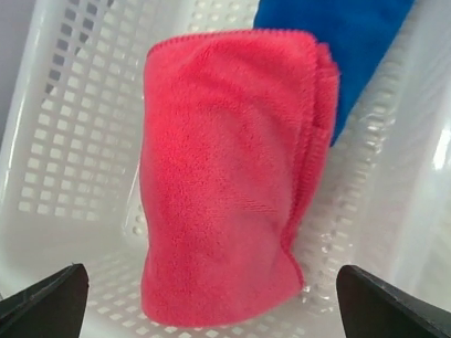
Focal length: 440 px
the towel at [242, 101] how wide Roughly 10.4 cm
what is distance of the towel at [242, 101] to the camera Roughly 22.1 cm
Give me the longest visible dimension of the towel at [242, 101]. Roughly 15.4 cm
